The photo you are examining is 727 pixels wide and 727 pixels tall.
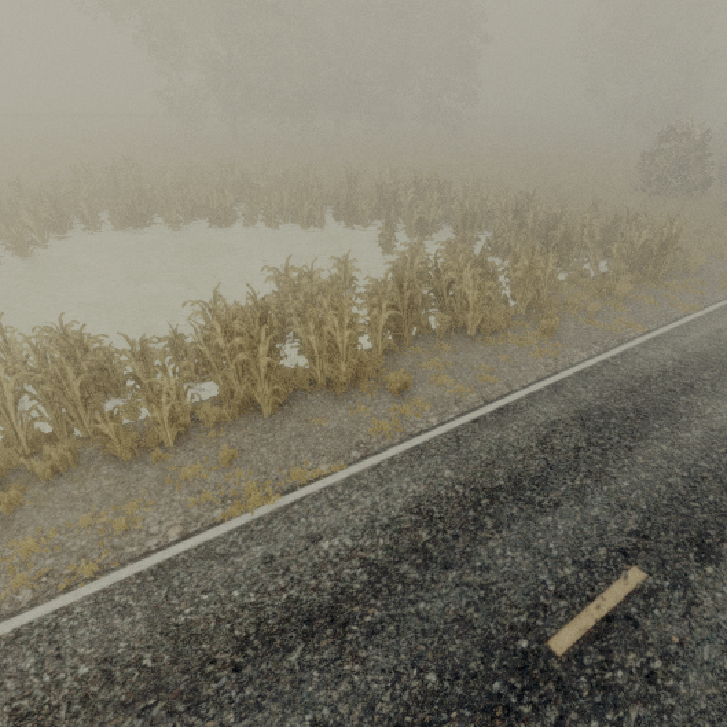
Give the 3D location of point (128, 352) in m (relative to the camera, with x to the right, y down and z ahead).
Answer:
(-4.56, -0.18, 8.94)

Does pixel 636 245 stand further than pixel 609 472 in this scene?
Yes

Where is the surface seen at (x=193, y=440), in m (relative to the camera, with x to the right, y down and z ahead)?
(-2.97, 1.38, 7.88)

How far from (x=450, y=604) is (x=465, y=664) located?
67cm

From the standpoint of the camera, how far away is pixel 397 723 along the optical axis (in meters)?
4.08

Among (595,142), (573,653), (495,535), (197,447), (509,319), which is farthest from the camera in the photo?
(595,142)

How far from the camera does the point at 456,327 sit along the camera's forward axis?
455 inches

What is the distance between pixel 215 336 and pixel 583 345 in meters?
8.61

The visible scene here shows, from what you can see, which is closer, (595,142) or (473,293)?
(473,293)

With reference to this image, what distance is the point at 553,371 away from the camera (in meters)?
9.73

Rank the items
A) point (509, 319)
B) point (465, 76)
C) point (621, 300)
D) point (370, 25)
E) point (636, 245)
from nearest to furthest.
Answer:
1. point (509, 319)
2. point (621, 300)
3. point (636, 245)
4. point (370, 25)
5. point (465, 76)

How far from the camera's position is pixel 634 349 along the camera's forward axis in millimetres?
10317

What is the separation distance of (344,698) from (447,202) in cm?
2026

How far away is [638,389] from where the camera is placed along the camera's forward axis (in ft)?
29.0

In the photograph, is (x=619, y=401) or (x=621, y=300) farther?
(x=621, y=300)

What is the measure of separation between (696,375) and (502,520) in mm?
6525

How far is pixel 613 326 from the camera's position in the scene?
11.4 m

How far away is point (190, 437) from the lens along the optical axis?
794cm

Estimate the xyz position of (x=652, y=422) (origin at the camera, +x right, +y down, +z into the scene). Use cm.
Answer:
(545, 113, 790)

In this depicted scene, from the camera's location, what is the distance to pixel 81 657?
4725 millimetres

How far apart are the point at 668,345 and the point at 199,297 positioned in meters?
13.5
